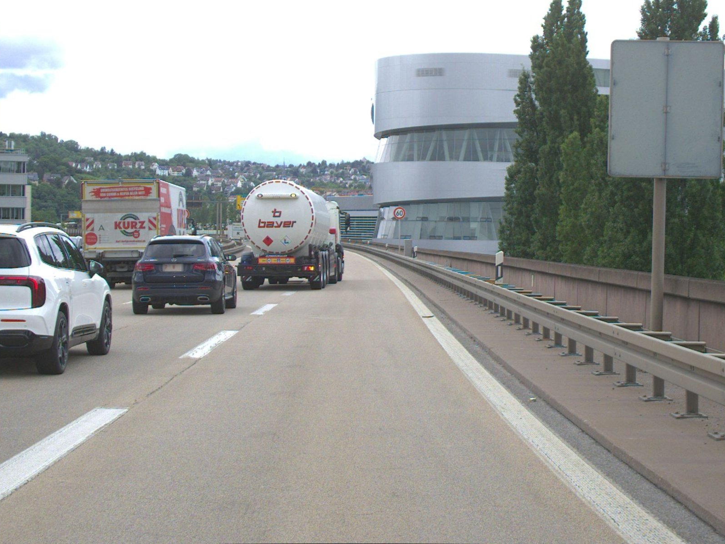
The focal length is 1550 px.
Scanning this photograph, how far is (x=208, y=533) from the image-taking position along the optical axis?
813cm

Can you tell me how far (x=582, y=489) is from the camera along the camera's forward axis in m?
9.75

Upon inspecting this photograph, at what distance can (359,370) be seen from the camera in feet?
59.9

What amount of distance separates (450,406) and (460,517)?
5.74 meters

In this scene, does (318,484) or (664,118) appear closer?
(318,484)

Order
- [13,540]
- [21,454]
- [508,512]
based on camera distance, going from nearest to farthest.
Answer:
[13,540] → [508,512] → [21,454]

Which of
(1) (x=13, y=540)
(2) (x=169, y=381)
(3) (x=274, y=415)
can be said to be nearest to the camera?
(1) (x=13, y=540)

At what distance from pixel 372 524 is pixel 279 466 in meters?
2.24

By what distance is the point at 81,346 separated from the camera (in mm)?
19552

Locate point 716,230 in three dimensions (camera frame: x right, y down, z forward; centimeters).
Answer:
(1664, -196, 7330)

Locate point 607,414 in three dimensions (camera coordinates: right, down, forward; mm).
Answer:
(2093, 1205, 13310)

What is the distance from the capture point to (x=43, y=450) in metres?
11.1

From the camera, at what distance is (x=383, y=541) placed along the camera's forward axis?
791cm

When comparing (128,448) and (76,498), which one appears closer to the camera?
(76,498)

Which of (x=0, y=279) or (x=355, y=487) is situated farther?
(x=0, y=279)

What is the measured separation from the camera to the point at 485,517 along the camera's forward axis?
8755 millimetres

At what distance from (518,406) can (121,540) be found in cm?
723

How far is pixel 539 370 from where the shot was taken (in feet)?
57.8

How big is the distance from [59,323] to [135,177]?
33081 millimetres

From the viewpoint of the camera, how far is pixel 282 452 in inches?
440

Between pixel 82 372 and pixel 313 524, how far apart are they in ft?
31.6

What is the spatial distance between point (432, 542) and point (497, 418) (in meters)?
5.71

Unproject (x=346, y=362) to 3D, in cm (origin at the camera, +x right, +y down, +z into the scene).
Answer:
(-19, 112, 1942)
